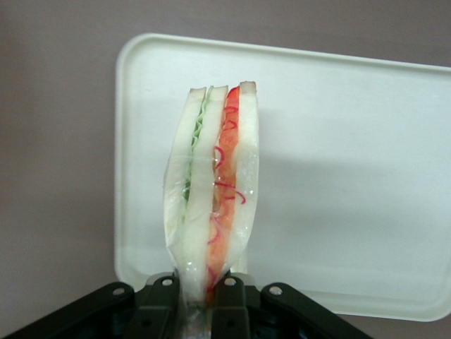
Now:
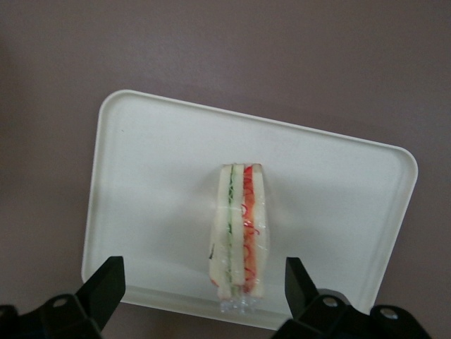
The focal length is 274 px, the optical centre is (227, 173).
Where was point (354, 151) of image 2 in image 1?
[439, 87]
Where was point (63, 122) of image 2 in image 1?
[75, 86]
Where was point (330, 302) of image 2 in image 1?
on the gripper
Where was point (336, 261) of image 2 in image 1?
[416, 226]
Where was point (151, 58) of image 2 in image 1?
out of view
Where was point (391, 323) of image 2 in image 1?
on the gripper
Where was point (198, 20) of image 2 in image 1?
out of view
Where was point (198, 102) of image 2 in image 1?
[239, 42]
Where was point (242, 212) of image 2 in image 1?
moved
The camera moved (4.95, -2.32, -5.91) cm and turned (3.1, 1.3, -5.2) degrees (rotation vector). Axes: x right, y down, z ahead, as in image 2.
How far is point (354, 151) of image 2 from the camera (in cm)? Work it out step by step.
Match in image 1: (439, 87)
Lens distortion: small
Without the rotation = (439, 87) rotated by (-3.1, -1.3, 5.2) degrees = (433, 123)
Parallax in x = 433 - 354 = 79 px
Pixels from centre = 433 - 227 = 206 px
Depth = (focal length · move right - pixels from centre · move ahead) / parallax = (274 · 4.95 - 206 · (-5.91)) / 79 = (1356.3 - (-1217.46)) / 79 = 2573.76 / 79 = 32.6 cm
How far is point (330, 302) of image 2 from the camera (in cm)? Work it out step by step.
Match in image 1: it moves with the camera, so can't triangulate
Estimated depth ≈ 10.2 cm
